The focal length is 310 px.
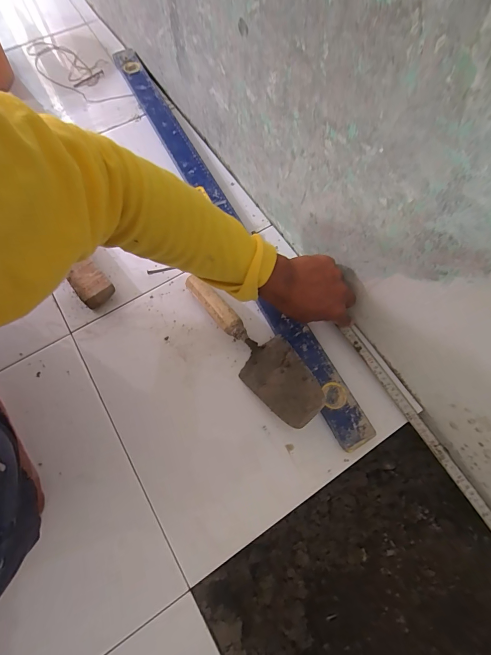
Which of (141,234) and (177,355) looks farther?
(177,355)

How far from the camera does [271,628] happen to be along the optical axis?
0.397 metres

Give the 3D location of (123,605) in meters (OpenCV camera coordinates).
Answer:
(-0.151, 0.344, 0.382)

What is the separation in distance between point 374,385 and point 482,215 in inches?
11.15

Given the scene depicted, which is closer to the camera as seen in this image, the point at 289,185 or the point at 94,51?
the point at 289,185

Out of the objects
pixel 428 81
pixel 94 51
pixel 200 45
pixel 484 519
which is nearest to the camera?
pixel 428 81

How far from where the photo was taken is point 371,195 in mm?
340

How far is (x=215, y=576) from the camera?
0.392 meters

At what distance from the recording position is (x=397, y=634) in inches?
16.04

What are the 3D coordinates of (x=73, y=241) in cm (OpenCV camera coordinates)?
(-12.6, -6.3, 22.6)

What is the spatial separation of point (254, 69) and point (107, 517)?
2.039ft

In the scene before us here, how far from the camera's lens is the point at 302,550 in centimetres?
43.4

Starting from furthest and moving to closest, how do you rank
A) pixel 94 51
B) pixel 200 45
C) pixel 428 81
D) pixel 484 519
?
pixel 94 51 > pixel 200 45 > pixel 484 519 > pixel 428 81

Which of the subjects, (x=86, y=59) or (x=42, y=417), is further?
(x=86, y=59)

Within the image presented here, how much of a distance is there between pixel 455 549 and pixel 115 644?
0.458 m

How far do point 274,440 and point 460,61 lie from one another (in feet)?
1.420

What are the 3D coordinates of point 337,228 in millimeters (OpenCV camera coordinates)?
(125, -134, 420)

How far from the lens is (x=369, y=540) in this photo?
436 millimetres

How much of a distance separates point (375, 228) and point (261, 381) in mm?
251

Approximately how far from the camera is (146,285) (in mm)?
538

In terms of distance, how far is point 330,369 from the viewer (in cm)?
46.2

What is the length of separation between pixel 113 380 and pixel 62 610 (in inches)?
11.22

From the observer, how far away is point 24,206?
0.621 feet
